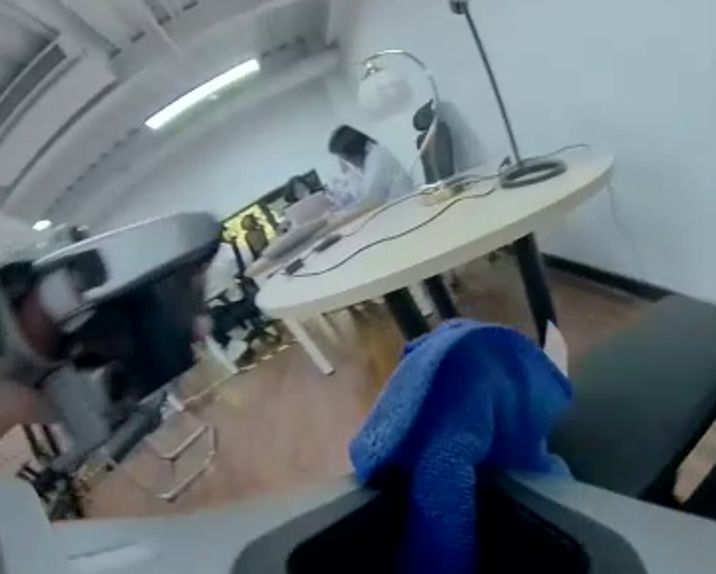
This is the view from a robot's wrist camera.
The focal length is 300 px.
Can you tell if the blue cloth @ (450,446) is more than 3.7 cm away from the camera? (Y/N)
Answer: Y.
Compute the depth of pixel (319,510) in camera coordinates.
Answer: About 6.8 cm.
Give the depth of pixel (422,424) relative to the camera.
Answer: About 8.7 cm.
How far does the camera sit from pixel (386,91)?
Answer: About 62.6 cm.
